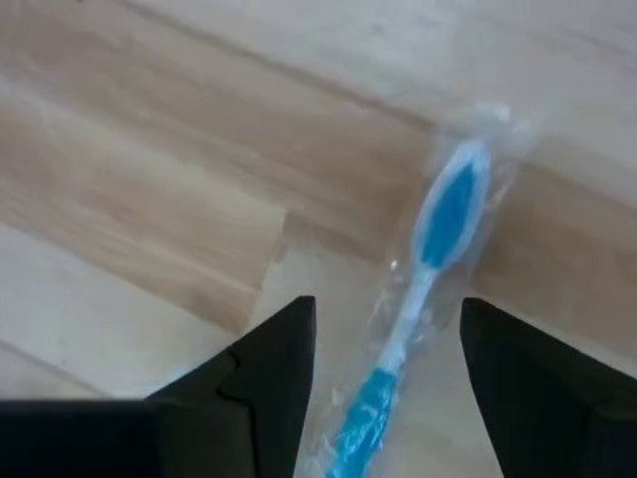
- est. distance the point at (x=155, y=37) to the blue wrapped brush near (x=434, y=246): 3.6 inches
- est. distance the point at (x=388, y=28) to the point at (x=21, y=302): 5.8 inches
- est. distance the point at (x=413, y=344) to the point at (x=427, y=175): 1.8 inches
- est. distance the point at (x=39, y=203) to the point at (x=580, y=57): 6.2 inches
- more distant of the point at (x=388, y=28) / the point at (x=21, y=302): the point at (x=21, y=302)
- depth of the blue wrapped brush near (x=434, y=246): 4.0 inches
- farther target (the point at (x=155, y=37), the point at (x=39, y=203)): the point at (x=39, y=203)
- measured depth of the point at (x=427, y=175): 4.2 inches
